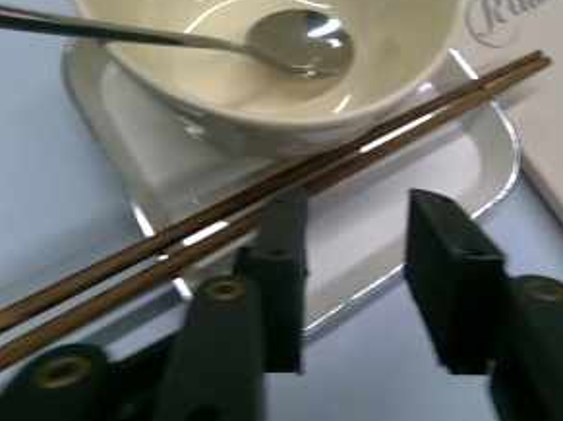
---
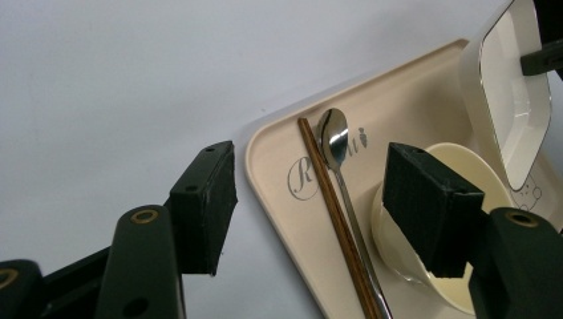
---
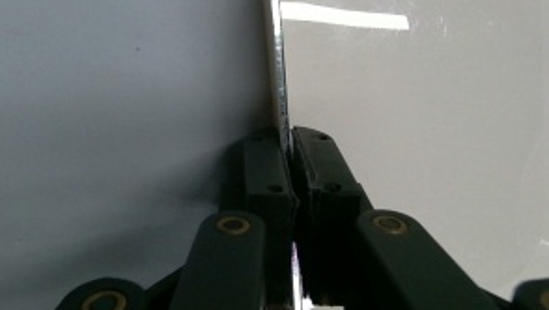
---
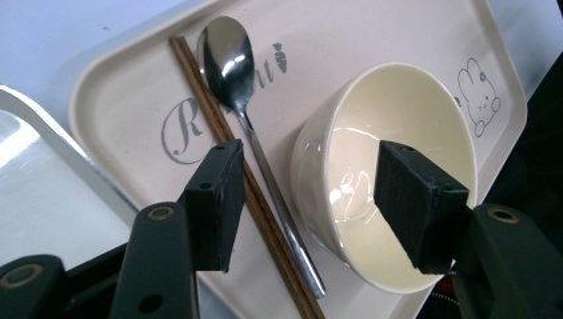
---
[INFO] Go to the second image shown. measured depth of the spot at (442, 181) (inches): 3
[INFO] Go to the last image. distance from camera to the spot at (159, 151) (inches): 6
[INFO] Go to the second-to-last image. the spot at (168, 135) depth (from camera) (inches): 4
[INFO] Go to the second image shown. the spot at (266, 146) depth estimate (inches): 9
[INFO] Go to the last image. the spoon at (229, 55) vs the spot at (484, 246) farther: spoon at (229, 55)
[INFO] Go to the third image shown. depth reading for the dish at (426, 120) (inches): 5
